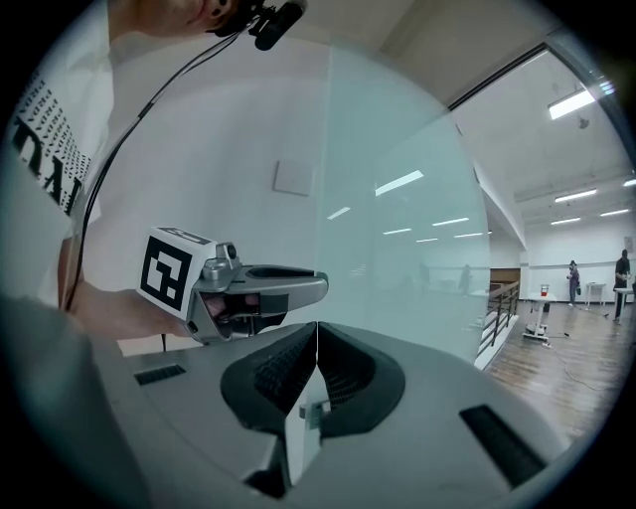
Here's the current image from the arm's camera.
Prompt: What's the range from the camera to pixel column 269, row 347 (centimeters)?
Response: Close to 7 cm.

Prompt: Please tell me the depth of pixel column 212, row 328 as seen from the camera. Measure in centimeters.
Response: 12 cm or so.

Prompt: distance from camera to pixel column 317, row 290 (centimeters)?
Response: Somewhere near 16 cm.

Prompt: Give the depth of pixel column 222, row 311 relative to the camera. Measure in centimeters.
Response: I'd say 12 cm.

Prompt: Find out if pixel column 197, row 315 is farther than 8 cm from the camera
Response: yes

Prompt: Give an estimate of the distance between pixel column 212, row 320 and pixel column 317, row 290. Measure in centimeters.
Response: 11 cm or so.

